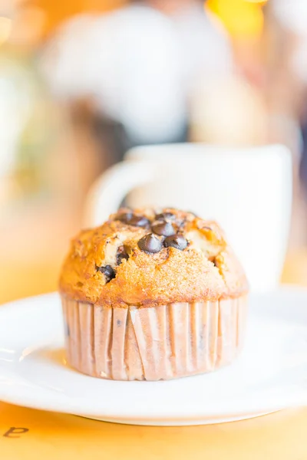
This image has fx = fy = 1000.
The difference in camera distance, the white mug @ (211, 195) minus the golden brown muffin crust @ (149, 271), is 16.2 centimetres.
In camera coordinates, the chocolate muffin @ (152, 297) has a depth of 40.2 centimetres.
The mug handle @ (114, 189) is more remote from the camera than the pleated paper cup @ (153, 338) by 15.2 centimetres.
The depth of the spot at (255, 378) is 39.5 centimetres.
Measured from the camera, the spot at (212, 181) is 56.6 centimetres away.
